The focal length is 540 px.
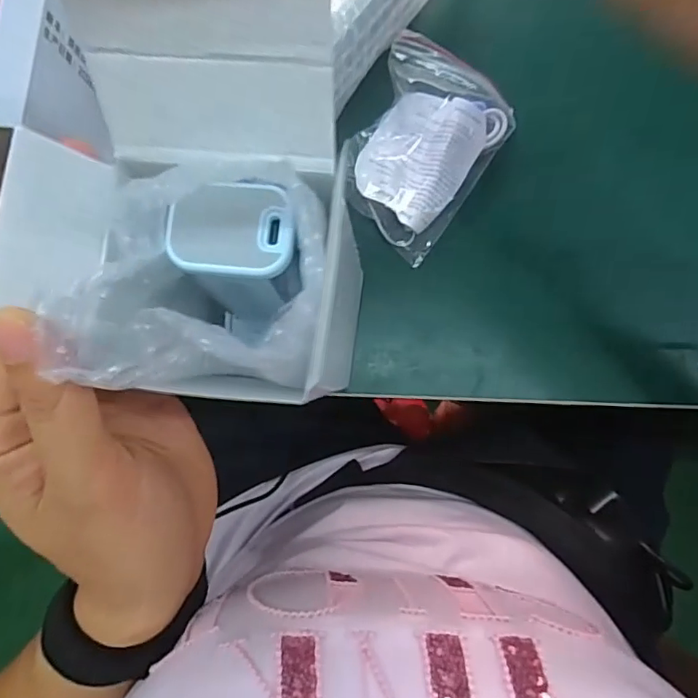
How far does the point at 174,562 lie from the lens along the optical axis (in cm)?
18.8

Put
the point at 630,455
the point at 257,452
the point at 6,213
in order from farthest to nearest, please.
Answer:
the point at 630,455 > the point at 257,452 > the point at 6,213

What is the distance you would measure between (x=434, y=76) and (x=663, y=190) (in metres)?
0.151

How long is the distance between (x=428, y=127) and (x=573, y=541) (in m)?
0.271

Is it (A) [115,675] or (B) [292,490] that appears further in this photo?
(B) [292,490]

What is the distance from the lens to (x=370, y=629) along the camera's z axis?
0.195 metres

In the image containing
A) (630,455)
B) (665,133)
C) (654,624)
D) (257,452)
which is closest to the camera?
(665,133)

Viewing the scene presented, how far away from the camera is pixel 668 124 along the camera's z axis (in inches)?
12.50

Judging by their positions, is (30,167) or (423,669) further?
(423,669)

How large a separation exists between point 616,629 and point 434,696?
0.731 feet

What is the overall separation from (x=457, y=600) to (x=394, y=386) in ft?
0.437

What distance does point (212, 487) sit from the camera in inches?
8.72

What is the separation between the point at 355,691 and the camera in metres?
0.178

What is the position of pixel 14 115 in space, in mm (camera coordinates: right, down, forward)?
(-121, -85, 190)

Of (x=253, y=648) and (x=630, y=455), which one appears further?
(x=630, y=455)

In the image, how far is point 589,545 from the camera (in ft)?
1.128

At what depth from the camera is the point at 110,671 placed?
0.662 feet

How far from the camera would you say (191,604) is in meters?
0.224

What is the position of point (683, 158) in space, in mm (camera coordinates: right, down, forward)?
(190, -109, 315)

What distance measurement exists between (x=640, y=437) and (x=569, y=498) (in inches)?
9.40

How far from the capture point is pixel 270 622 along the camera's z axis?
0.197m

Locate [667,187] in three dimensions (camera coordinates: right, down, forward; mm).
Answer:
(186, -95, 323)

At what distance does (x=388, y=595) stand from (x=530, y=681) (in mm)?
58
